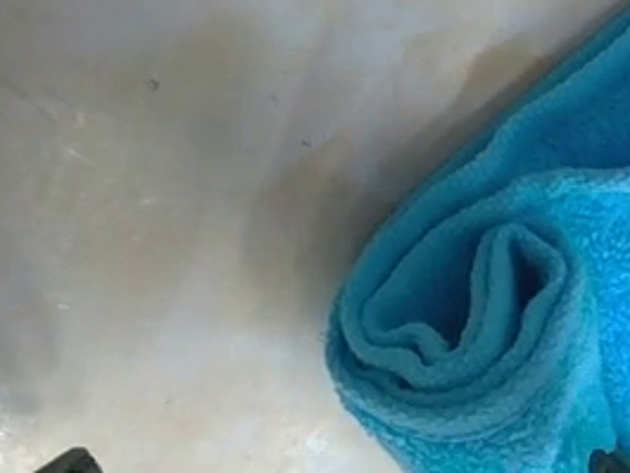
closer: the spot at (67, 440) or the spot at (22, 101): The spot at (22, 101).
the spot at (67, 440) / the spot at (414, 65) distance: 79 millimeters.
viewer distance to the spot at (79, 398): 158 millimeters.
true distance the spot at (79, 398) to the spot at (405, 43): 72 millimeters.
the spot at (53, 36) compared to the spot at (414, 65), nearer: The spot at (53, 36).
